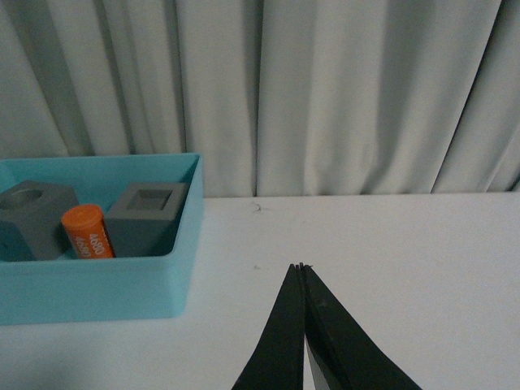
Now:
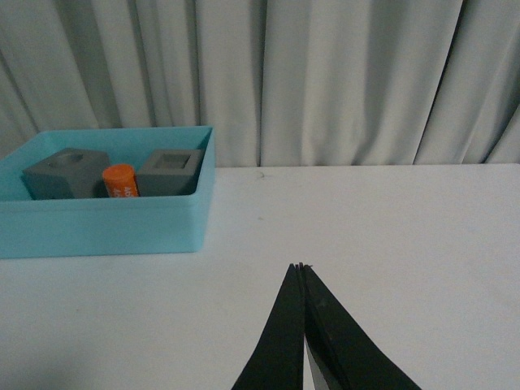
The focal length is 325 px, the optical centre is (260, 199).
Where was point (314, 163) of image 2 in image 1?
[318, 193]
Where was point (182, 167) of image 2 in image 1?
[161, 208]
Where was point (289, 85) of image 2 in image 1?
[290, 105]
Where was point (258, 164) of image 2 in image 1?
[254, 194]
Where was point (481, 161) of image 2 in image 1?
[508, 189]
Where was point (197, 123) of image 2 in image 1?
[181, 148]
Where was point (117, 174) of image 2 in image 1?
[80, 218]
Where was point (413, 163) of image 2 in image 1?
[432, 192]
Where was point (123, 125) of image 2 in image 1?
[94, 151]
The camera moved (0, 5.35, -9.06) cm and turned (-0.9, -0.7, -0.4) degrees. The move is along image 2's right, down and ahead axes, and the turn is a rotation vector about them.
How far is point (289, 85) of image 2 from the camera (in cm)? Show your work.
Match in image 1: (290, 105)
Lens distortion: small
Without the rotation = (290, 105) rotated by (0.9, 0.7, 0.4) degrees = (295, 100)
Disparity in y = 100 - 85 = 15 px
Pixels from centre = 100 - 199 = -99 px
Depth = (focal length * move down - pixels from centre * move ahead) / disparity = (325 * 5.35 - (-99) * (-9.06)) / 15 = (1738.75 - 896.94) / 15 = 841.81 / 15 = 56.1 cm
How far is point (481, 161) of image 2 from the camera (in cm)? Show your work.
Match in image 1: (508, 189)
Lens distortion: small
Without the rotation = (508, 189) rotated by (0.9, 0.7, 0.4) degrees = (515, 186)
Disparity in x = 515 - 481 = 34 px
Pixels from centre = 515 - 260 = 255 px
Depth = (focal length * move right - pixels from centre * move ahead) / disparity = (325 * 0 - 255 * (-9.06)) / 34 = (0 - (-2310.3)) / 34 = 2310.3 / 34 = 68.0 cm
